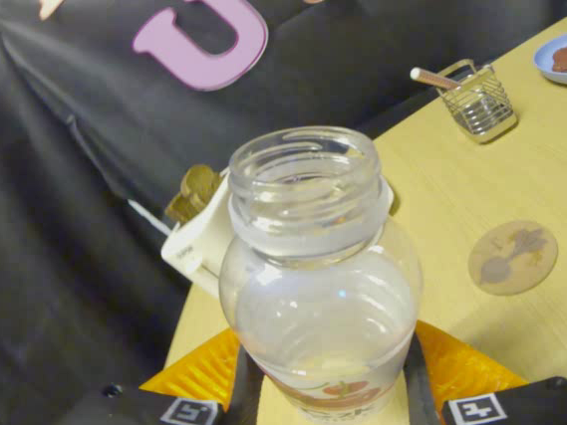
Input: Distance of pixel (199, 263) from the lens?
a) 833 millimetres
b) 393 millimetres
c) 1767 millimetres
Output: b
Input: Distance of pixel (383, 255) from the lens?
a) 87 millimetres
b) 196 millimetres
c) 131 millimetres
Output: a
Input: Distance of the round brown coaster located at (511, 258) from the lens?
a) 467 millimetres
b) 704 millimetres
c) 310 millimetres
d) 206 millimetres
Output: d
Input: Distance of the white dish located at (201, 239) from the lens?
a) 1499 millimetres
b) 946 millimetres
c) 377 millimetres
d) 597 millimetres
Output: c
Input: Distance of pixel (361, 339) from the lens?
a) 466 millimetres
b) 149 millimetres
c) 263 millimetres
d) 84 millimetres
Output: d
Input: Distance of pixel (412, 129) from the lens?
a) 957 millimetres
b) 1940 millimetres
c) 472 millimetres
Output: c
